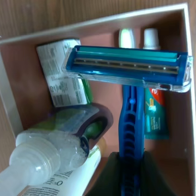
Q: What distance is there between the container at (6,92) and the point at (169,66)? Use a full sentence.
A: From the container at (6,92) to the point at (169,66) it is 7.5 inches.
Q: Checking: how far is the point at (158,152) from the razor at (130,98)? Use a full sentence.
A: The segment joining the point at (158,152) and the razor at (130,98) has a length of 8.0 inches.
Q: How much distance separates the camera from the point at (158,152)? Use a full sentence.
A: From the viewpoint of this photo, the point at (158,152) is 9.9 inches away.
